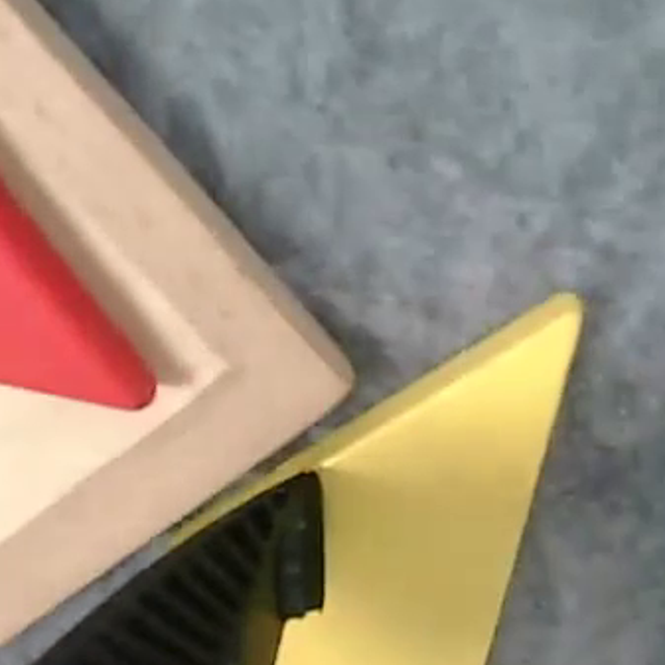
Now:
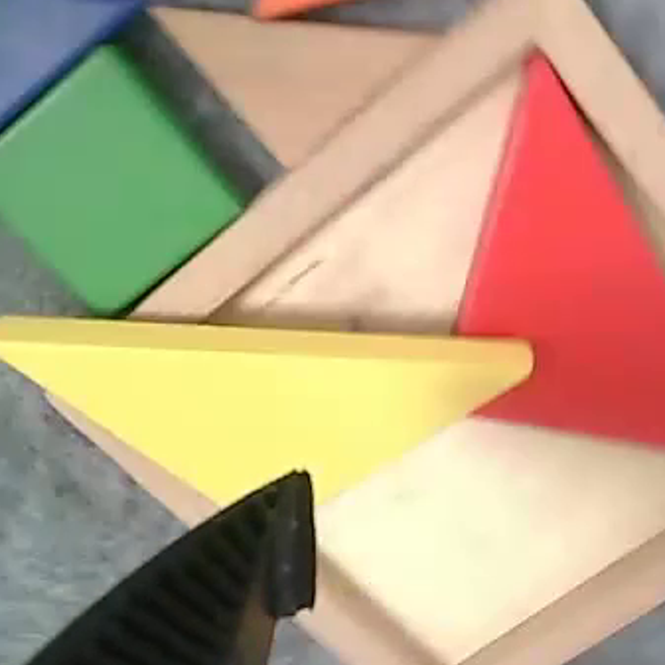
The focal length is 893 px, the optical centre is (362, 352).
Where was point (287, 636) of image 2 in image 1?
out of view
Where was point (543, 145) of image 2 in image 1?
out of view
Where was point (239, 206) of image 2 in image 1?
out of view
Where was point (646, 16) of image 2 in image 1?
out of view
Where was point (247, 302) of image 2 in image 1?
out of view
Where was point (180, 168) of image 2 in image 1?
out of view
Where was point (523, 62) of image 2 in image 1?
out of view
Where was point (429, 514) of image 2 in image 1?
out of view
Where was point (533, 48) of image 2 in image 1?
out of view
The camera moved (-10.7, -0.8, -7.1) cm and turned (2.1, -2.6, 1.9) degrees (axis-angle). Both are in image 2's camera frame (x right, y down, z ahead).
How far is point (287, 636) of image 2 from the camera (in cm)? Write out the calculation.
Same point in image 1: out of view, so can't triangulate
Depth by eye ≈ 21.7 cm
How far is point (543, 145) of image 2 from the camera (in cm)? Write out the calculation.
Same point in image 1: out of view, so can't triangulate
Depth by eye ≈ 16.3 cm
